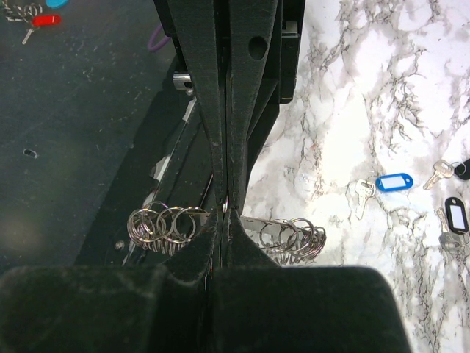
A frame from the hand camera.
If only the left half of the picture were kept, would the bare key at (443, 169) be cropped out? -> yes
Would swinging the camera left bring the blue-tagged key at (393, 182) closer to the middle of the image? -> no
